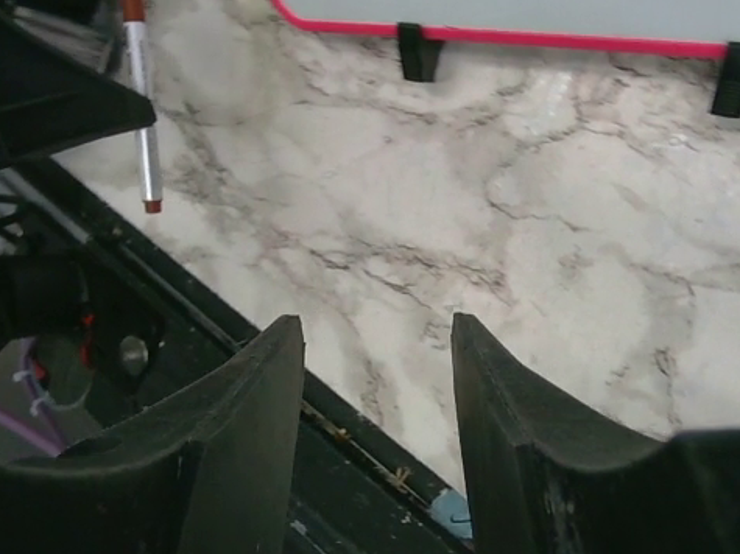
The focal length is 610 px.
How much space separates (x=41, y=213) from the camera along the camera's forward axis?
525 mm

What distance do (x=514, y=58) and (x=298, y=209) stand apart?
15.9 cm

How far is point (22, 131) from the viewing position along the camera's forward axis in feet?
0.926

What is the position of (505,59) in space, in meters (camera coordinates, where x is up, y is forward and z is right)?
(0.113, 0.308, 0.070)

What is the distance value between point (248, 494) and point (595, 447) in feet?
0.169

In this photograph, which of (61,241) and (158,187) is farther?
(61,241)

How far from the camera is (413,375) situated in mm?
350

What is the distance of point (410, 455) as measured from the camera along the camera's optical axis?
0.360 meters

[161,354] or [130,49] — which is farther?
[161,354]

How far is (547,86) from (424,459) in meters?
0.213

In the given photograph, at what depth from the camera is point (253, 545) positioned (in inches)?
3.77

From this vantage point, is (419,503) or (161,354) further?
(161,354)

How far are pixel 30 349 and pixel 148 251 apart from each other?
17.0 centimetres

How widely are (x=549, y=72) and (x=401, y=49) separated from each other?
0.248ft

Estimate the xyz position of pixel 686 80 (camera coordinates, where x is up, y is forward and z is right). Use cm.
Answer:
(8.9, 26.4, 14.3)

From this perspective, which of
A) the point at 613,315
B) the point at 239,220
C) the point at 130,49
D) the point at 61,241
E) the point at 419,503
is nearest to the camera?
the point at 613,315

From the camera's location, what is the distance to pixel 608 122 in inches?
11.16

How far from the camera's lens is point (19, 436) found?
0.559 metres

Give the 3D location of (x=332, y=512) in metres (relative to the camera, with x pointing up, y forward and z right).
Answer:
(-0.146, 0.388, -0.023)

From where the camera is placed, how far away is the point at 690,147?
26.5 centimetres

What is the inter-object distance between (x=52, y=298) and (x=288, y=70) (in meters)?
0.249

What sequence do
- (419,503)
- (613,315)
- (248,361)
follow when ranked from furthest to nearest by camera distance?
1. (419,503)
2. (613,315)
3. (248,361)

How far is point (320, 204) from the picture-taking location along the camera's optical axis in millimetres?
376
